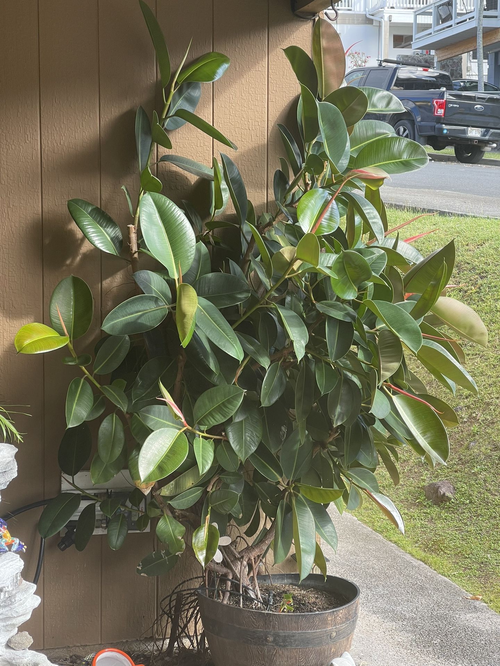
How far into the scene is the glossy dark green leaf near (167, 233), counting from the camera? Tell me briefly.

2.73 m, roughly.

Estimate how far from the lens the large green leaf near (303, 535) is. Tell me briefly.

Roughly 2.87 m.

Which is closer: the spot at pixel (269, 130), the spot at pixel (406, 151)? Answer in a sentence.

That would be the spot at pixel (406, 151).

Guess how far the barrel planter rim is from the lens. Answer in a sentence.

It's 3.32 m away.

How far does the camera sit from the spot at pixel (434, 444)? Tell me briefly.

Close to 2.71 m.

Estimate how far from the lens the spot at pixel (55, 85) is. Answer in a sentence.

It's about 3.25 m away.

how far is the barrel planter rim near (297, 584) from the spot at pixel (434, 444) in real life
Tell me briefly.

About 0.89 m apart.

